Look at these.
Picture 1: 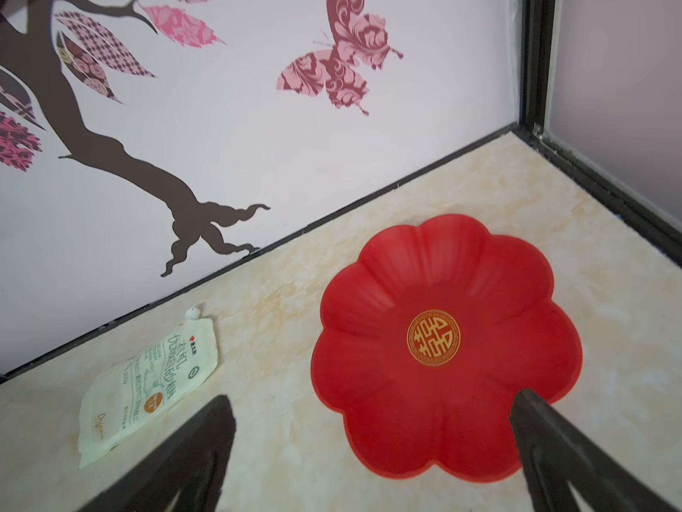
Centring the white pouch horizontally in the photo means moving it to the right.
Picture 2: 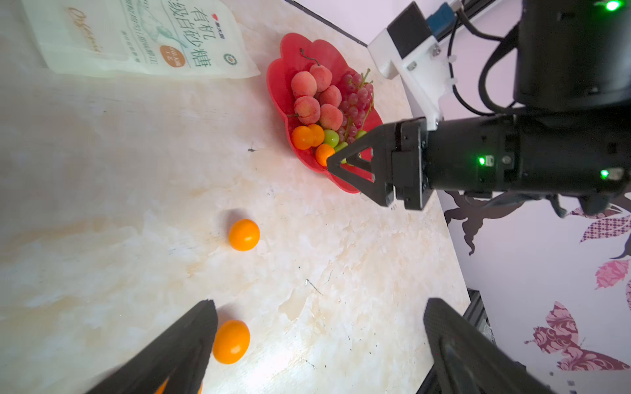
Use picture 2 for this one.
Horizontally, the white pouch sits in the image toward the left.
